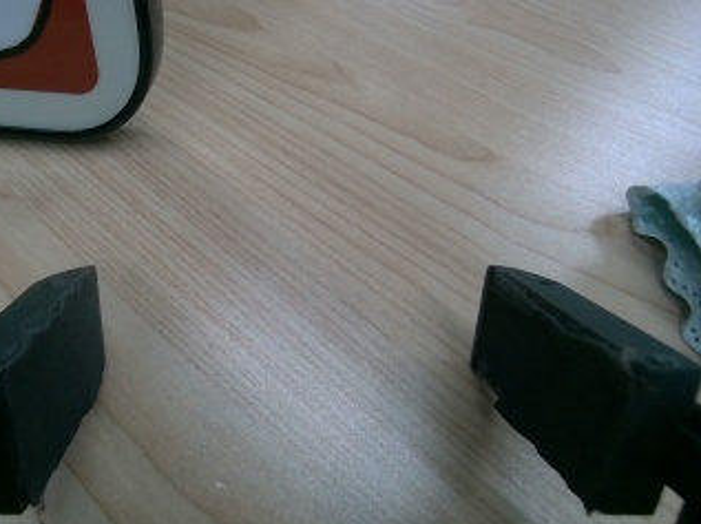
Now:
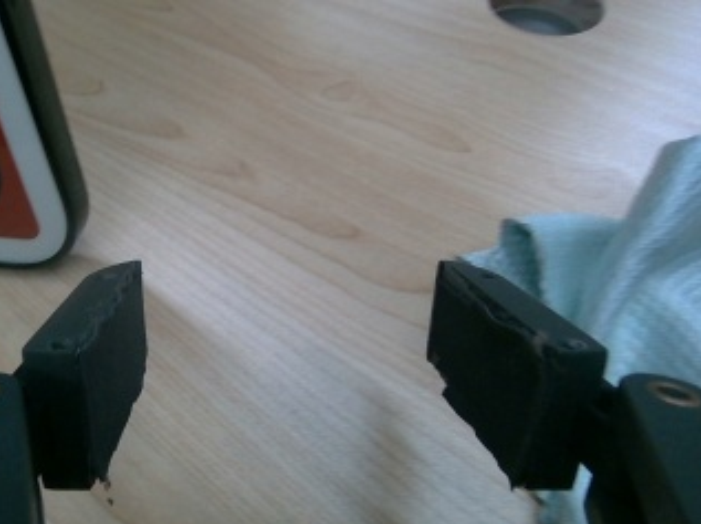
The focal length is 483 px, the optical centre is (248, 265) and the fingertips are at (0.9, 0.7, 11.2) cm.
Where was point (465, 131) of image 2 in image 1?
[611, 50]
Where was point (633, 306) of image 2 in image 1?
out of view
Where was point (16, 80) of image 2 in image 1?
out of view
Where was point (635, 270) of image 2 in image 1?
out of view
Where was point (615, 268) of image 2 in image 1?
out of view
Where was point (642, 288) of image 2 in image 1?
out of view
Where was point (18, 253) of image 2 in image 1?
[63, 114]
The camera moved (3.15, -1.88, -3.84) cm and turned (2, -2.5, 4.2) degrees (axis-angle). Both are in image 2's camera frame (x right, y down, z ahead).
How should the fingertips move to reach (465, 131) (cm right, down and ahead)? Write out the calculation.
In image 1: (611, 50)
Lens distortion: small
Corrected for the turn = (611, 50) rotated by (-2, 2.5, -4.2) degrees = (622, 36)
Shift in x = 622 − 465 = 157 px
Pixels from centre = 622 − 248 = 374 px
Depth = (focal length × move right − pixels from centre × move ahead) / shift = (483 × 3.15 − 374 × (-3.84)) / 157 = (1521.45 − (-1436.16)) / 157 = 2957.61 / 157 = 18.8 cm
Right of the camera = (x − centre x) × depth / focal length = (465 − 248) × 18.8 / 483 = 8.4 cm
Down from the camera = (y − centre y) × depth / focal length = (131 − 265) × 18.8 / 483 = -5.2 cm
From the fingertips = (right, down, depth) − fingertips = (8.4, -5.2, 18.8) − (0.9, 0.7, 11.2) = (7.5, -5.9, 7.6) cm
Between the fingers? no
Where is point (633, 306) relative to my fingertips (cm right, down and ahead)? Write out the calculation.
In image 1: out of view, so can't triangulate
Depth by eye ≈ 11.8 cm
Right of the camera = (x − centre x) × depth / focal length = (633 − 248) × 11.8 / 483 = 9.4 cm
Down from the camera = (y − centre y) × depth / focal length = (306 − 265) × 11.8 / 483 = 1.0 cm
From the fingertips = (right, down, depth) − fingertips = (9.4, 1.0, 11.8) − (0.9, 0.7, 11.2) = (8.5, 0.3, 0.6) cm
Between the fingers? no
